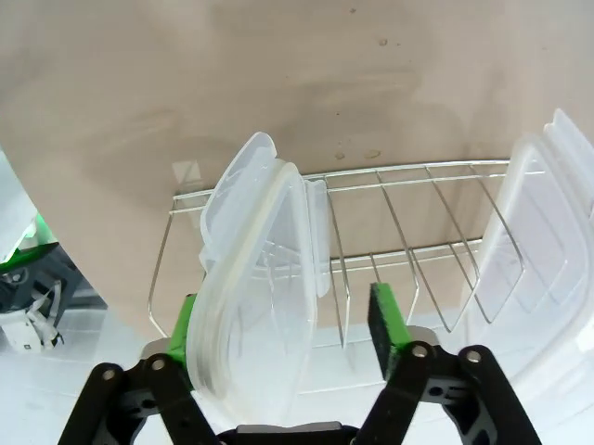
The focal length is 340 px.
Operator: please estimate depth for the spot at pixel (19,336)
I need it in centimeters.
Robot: 129 cm.
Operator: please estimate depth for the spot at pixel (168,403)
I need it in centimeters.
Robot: 8 cm.
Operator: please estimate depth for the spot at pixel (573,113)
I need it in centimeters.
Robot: 19 cm.
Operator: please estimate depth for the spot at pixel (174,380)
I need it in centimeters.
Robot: 9 cm.
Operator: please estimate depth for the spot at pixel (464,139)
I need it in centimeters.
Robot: 22 cm.
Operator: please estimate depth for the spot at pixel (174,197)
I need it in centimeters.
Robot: 24 cm.
